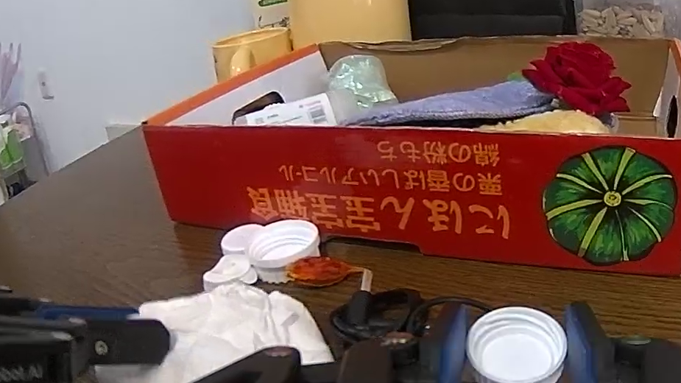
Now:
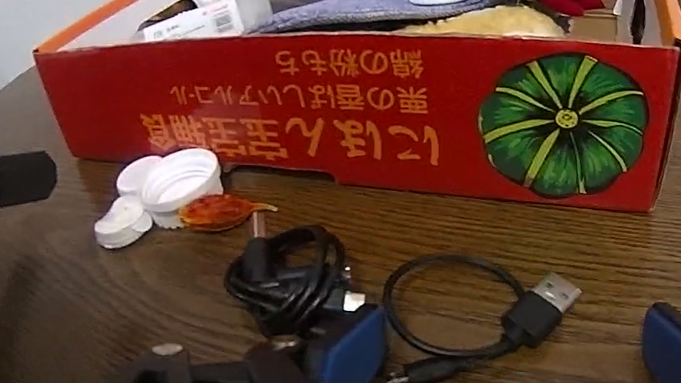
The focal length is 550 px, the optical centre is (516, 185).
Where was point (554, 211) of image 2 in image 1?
[602, 276]
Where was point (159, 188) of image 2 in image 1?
[263, 249]
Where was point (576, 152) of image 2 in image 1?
[620, 226]
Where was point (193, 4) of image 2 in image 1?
[280, 98]
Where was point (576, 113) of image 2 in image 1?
[620, 193]
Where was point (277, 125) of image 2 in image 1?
[374, 202]
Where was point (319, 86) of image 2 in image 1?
[413, 171]
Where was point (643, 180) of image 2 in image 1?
[674, 248]
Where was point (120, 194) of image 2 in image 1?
[225, 252]
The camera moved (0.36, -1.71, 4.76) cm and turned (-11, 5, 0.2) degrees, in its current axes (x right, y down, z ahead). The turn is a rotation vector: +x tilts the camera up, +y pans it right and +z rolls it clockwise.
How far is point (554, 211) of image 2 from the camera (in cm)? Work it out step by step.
Match in image 1: (602, 276)
Lens distortion: small
Without the rotation = (602, 276) rotated by (11, -5, -0.2) degrees = (553, 169)
Shift in y = 169 - 211 = -42 px
Pixels from centre = 169 - 185 = -16 px
Depth = (focal length · move down - pixels from centre · move ahead) / shift = (550 · (-1.71) - (-16) · 4.76) / (-42) = (-940.5 - (-76.16)) / (-42) = -864.34 / (-42) = 20.6 cm
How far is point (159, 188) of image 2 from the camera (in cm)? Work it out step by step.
Match in image 1: (263, 249)
Lens distortion: too large to triangulate
Depth by eye ≈ 20.2 cm
